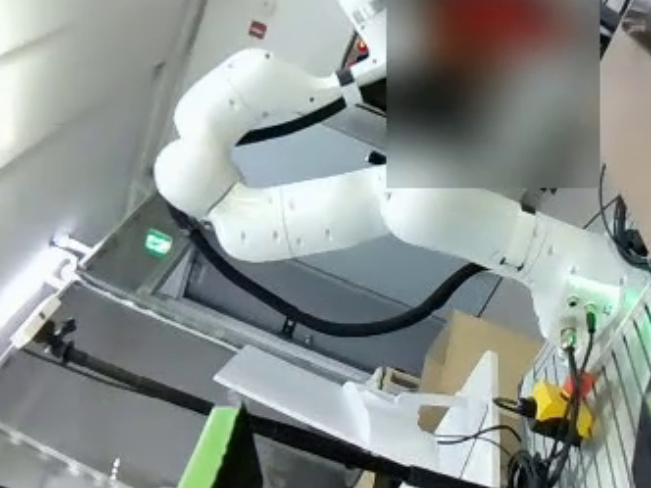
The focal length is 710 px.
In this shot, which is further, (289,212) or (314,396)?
(314,396)

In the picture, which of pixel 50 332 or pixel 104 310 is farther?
pixel 104 310

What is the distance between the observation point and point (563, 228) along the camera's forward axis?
3.269 feet

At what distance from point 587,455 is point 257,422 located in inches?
18.57

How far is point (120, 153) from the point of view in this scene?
4.073 m

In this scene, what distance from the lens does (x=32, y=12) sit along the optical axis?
257.5 centimetres

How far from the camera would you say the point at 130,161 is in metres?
4.253

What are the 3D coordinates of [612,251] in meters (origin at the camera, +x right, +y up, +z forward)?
(0.419, -0.014, 0.984)

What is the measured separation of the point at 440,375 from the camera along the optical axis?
3.037 meters

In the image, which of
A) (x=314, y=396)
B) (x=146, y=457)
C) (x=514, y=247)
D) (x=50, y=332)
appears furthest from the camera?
(x=146, y=457)

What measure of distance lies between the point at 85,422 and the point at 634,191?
123.27 inches

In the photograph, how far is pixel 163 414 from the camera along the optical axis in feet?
11.545

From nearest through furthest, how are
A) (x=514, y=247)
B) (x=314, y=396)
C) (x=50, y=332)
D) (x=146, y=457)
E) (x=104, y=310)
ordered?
(x=50, y=332), (x=514, y=247), (x=314, y=396), (x=146, y=457), (x=104, y=310)

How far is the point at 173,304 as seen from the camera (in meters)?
4.175

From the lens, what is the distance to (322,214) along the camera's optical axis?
975mm

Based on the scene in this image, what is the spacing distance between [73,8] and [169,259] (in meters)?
1.910

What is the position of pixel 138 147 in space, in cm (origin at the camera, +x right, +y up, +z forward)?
(-116.6, 57.7, 428.0)

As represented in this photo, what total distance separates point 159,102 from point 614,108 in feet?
12.371

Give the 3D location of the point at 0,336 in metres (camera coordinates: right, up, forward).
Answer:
(-1.622, -0.464, 3.285)

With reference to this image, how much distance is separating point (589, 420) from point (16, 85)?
2575 mm

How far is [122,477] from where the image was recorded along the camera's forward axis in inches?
125.00

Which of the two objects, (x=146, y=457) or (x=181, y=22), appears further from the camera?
(x=181, y=22)

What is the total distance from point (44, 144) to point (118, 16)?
721 millimetres
